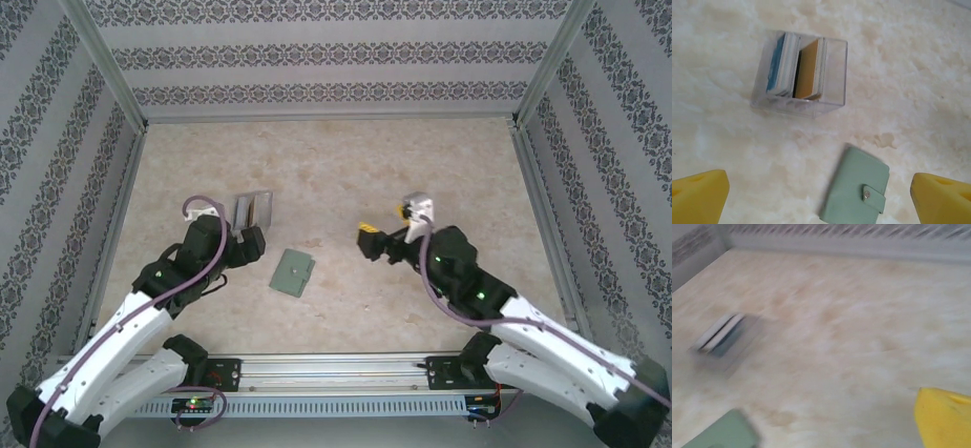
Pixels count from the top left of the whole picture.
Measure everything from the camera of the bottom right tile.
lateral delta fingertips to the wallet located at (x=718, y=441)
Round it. Left: 9 centimeters
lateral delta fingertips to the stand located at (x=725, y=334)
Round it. Left: 11 centimeters
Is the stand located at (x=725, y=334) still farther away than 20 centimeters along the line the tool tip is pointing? Yes
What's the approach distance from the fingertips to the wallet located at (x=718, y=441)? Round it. ~16 centimeters
